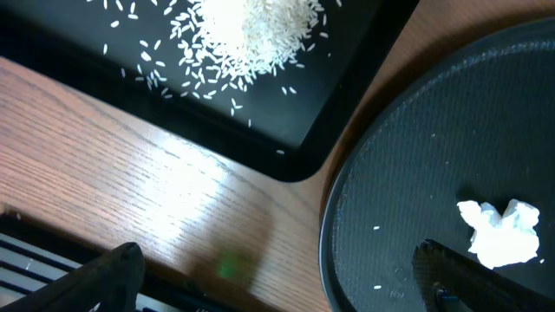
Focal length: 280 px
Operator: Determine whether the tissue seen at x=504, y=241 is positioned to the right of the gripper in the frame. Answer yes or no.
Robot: Yes
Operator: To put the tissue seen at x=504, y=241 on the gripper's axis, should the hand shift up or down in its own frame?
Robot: down
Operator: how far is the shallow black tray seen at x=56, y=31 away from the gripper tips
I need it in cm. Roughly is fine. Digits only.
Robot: 22
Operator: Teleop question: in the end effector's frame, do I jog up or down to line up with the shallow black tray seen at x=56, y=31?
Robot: up
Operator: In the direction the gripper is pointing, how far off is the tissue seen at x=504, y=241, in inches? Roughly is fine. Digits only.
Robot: 5
